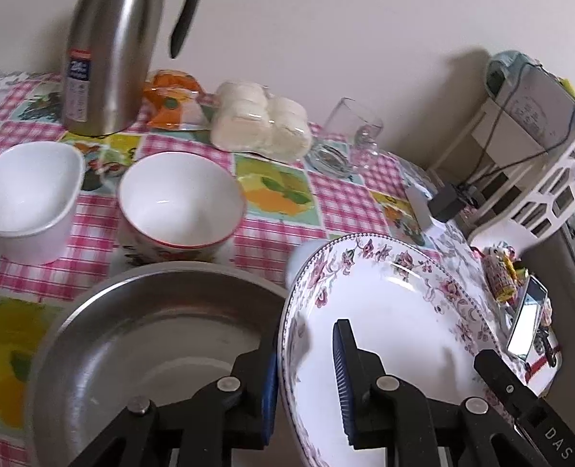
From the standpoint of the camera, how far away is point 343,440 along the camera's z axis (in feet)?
0.351

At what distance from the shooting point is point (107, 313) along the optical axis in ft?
0.527

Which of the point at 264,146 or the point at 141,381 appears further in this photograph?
the point at 264,146

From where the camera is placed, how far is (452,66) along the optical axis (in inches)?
21.21

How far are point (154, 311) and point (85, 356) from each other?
0.060 meters

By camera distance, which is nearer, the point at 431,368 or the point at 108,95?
the point at 431,368

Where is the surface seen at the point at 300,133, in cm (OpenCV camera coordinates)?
(1.7, -14.1, 40.0)

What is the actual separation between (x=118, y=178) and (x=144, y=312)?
7.49 inches

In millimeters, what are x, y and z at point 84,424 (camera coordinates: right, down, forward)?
(-126, 111, 118)

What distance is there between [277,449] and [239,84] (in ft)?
1.483

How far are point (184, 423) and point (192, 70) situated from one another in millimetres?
559

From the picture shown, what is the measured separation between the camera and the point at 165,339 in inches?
7.21

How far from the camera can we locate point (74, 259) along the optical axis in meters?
0.218

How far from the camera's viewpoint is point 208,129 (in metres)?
0.393

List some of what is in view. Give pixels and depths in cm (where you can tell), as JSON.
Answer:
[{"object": "white square bowl", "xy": [26, 206]}, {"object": "steel thermos", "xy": [115, 33], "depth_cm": 23.5}, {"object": "pale bowl", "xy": [300, 259]}, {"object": "orange packet", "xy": [170, 101], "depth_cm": 35.5}, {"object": "red-rimmed bowl", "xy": [181, 206], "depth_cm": 29.9}, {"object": "floral plate", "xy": [396, 331], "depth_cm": 17.2}]

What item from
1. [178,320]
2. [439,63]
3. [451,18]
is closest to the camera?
[178,320]

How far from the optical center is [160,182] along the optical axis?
272 millimetres

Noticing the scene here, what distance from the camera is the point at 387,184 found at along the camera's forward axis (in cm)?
56.4
